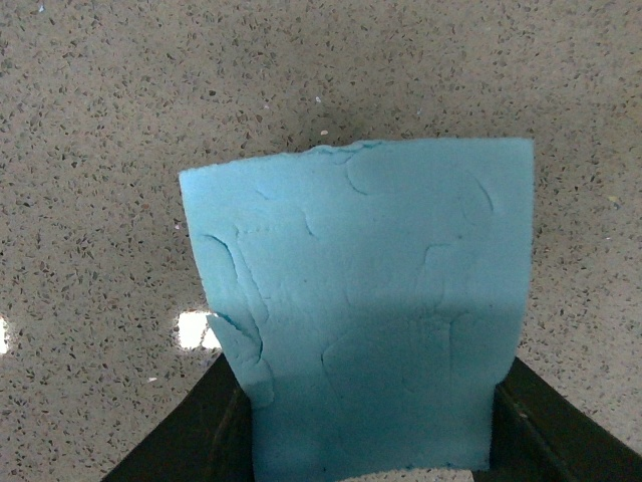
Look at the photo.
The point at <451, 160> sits 6.6 centimeters from the camera.
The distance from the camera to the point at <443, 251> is 6.7 centimeters.
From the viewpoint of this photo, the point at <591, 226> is 19.8 centimeters away.
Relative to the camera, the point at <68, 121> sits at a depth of 17.8 centimeters.
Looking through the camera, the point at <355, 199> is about 6.6 centimeters away.
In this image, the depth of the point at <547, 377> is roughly 19.8 centimeters.
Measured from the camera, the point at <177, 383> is 18.6 centimeters away.
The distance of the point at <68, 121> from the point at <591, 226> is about 25.3 centimeters.
